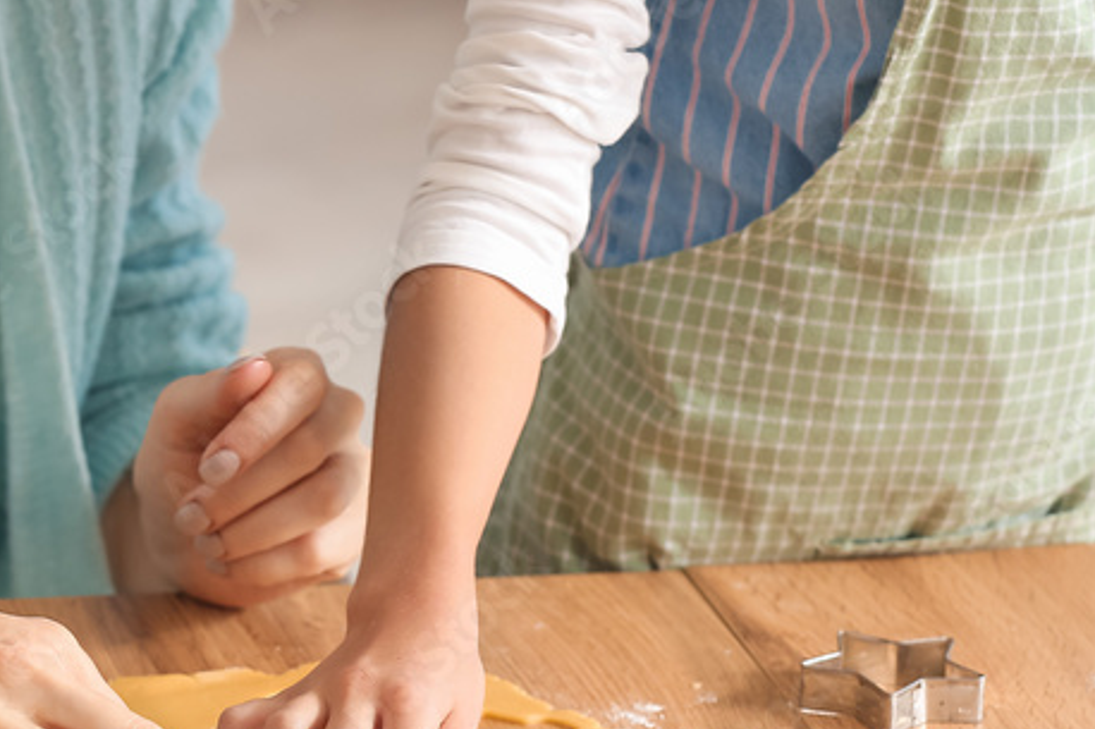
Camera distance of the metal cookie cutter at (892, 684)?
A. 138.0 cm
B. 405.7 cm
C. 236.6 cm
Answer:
A
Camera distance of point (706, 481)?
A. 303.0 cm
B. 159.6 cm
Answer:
B
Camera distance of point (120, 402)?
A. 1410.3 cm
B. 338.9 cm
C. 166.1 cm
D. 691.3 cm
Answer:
C
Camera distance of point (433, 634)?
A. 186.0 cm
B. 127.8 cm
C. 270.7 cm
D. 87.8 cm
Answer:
B
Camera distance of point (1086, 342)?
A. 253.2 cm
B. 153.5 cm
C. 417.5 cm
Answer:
B
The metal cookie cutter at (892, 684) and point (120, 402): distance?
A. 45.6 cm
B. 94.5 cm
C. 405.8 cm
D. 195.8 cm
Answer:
A
